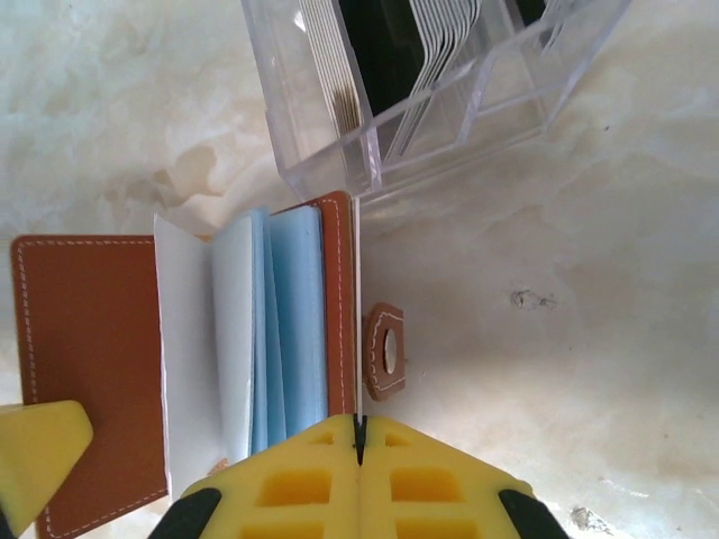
Prompt: How far off is the surface at <325, 215> from whoever took this picture?
Response: 0.140 m.

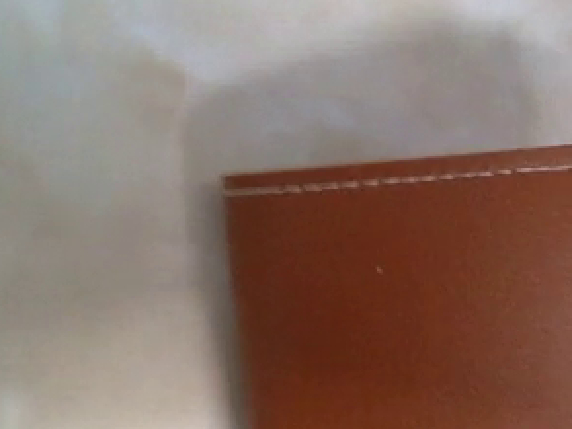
Prompt: How far off is the surface at <461, 260> from whoever took this picture?
Response: 0.121 m.

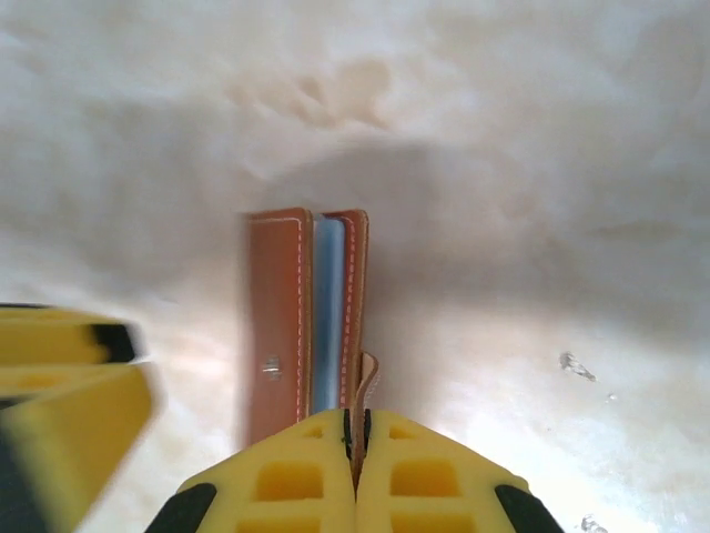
Prompt: How far off is the surface at <297, 33> from whoever took this picture?
Response: 0.179 m.

